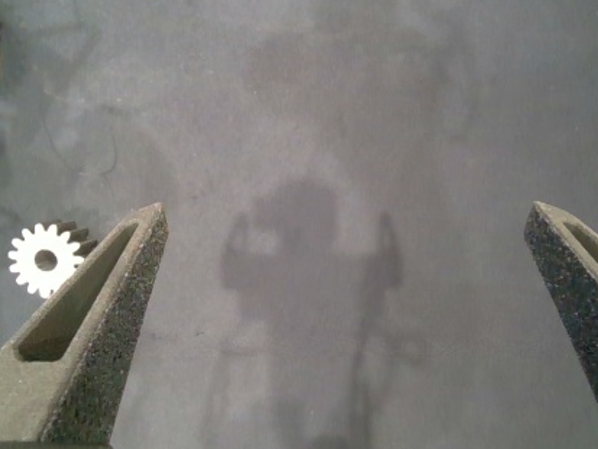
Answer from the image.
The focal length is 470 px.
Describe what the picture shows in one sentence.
Two gripper fingers reach over a gray surface with a shadow on it, and a white toothed gear lies at the left, partly hidden by one finger.
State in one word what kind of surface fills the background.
Gray
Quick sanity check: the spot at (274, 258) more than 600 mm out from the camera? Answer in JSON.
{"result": false}
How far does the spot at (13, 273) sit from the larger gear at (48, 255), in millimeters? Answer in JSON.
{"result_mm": 46}
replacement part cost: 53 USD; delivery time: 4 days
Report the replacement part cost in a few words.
53 USD
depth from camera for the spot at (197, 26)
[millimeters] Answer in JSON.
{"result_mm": 332}
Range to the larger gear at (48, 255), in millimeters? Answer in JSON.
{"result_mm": 324}
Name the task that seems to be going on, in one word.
Grasping
